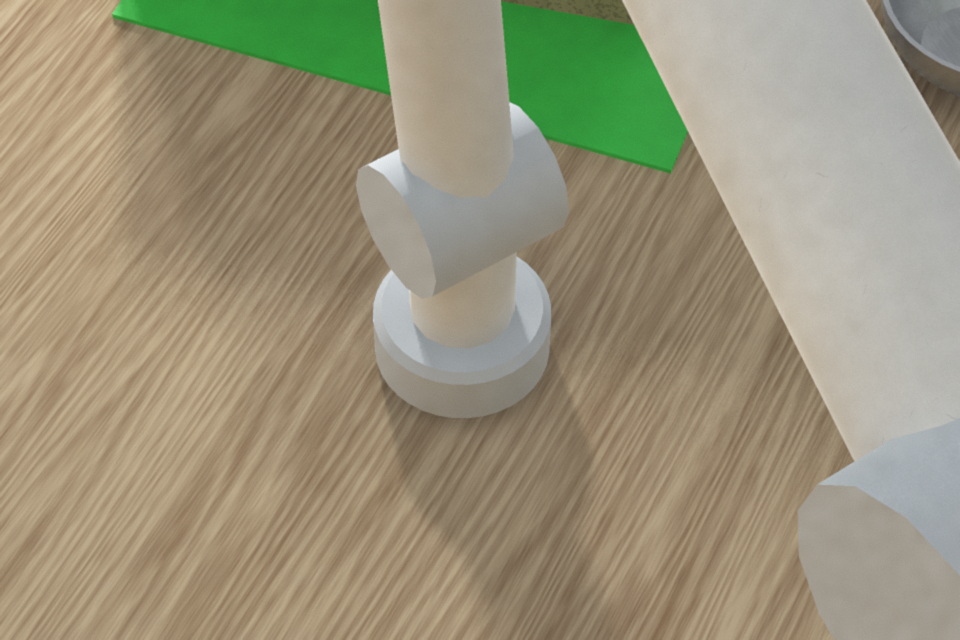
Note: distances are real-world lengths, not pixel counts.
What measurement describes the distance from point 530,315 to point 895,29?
0.26 metres

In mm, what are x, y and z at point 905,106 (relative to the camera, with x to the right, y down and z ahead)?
(89, -45, 420)

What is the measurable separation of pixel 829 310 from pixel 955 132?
0.66 metres

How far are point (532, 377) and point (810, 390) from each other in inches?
5.14

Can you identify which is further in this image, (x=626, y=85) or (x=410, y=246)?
(x=626, y=85)

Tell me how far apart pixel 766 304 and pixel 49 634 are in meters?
0.37

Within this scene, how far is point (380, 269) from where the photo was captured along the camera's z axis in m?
0.97

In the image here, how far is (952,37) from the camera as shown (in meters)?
1.06

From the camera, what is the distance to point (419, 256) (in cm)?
83.2

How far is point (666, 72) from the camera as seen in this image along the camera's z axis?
450mm

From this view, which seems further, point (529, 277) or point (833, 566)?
point (529, 277)

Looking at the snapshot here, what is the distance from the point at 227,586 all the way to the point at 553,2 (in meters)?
0.38

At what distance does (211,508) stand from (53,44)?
0.996 feet

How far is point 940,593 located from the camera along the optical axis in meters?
0.36

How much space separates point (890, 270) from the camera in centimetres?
39.8

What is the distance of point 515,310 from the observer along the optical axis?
3.007 ft

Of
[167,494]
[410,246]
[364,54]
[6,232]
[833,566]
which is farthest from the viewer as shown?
[364,54]

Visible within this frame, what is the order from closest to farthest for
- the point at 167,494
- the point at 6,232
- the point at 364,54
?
the point at 167,494, the point at 6,232, the point at 364,54

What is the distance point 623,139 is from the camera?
3.350 feet

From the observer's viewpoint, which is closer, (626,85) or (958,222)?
(958,222)

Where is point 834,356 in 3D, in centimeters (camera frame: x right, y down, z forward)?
(7.1, 0.7, 40.4)

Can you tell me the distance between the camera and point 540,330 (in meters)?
0.91

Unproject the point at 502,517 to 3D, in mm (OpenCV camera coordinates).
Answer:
(10, 88, 892)
